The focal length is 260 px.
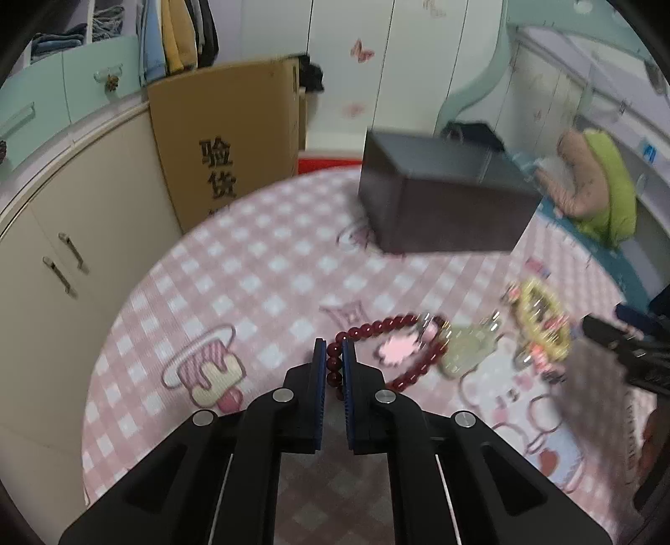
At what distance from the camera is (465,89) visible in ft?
3.45

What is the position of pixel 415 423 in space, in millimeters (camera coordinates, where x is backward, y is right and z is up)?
(-64, 22, -41)

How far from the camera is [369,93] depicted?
1140 millimetres

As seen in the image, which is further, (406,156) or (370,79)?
(370,79)

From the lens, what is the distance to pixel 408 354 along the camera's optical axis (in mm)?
142

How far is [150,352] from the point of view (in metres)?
0.12

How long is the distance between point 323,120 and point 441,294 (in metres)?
1.43

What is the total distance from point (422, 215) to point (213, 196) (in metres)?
0.83

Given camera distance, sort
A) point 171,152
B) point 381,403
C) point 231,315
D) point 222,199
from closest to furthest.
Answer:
point 381,403
point 231,315
point 171,152
point 222,199

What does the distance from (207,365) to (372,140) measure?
202mm

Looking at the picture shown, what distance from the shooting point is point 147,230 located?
0.67 m

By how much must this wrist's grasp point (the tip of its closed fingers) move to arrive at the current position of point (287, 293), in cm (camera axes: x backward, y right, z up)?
(-3.4, -3.2, 2.7)

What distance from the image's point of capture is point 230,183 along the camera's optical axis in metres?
0.76

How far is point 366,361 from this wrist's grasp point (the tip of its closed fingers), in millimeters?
21

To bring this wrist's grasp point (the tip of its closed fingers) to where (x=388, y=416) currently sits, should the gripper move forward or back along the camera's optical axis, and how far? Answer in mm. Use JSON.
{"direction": "back", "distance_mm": 59}

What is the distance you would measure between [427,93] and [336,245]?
1480 millimetres

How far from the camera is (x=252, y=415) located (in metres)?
0.07

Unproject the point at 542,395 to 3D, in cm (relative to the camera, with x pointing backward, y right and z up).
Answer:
(-12.1, 14.0, -7.8)

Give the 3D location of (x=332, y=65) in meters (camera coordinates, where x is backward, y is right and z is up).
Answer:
(-1.008, -0.022, 1.123)

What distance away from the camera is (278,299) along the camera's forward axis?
16.0 centimetres

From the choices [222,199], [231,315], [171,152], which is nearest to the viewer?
[231,315]

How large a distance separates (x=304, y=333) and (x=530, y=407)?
0.15m

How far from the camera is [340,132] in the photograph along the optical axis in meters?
1.32

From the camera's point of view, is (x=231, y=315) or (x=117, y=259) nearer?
(x=231, y=315)

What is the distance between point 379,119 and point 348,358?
152.3 cm

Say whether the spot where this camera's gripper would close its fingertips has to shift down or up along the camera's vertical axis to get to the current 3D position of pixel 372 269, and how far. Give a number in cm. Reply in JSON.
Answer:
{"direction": "up", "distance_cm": 4.3}
